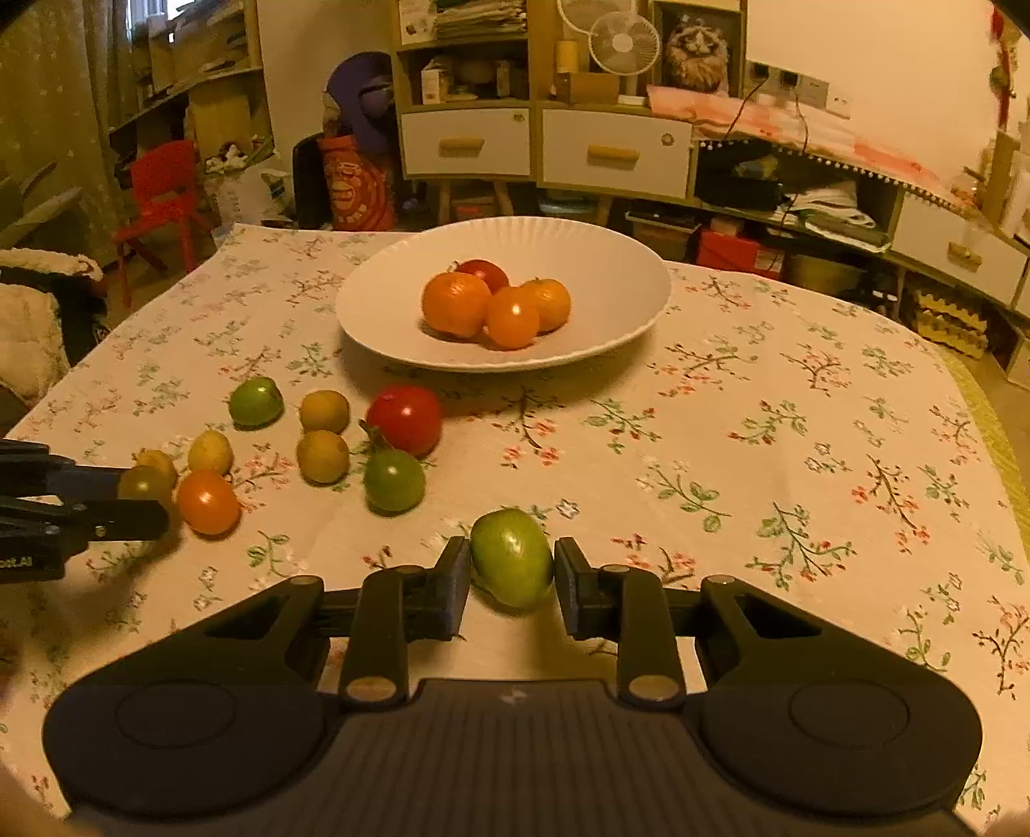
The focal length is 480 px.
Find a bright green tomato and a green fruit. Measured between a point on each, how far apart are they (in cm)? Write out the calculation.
Bright green tomato: at (394, 481), depth ≈ 19.7 cm
Green fruit: at (513, 564), depth ≈ 14.0 cm
Gap across the image ≈ 5.3 cm
Depth gap = 19.7 - 14.0 = 5.7 cm
Distance = √(gap across the image² + depth gap²) = √(5.3² + 5.7²) = 7.8 cm
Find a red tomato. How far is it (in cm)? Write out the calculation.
Location: (405, 414)
Opposite edges: (380, 392), (438, 440)
Apparent size = √((438 - 380)² + (440 - 392)²) = 75 px
Real size ≈ 3.6 cm
Depth = focal length · real size / apparent size = 480 · 3.6 / 75 = 23.0 cm
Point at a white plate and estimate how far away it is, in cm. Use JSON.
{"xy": [620, 286], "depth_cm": 30.3}
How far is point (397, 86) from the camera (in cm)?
102.3
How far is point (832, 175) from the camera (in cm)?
85.2
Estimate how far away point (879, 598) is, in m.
0.152
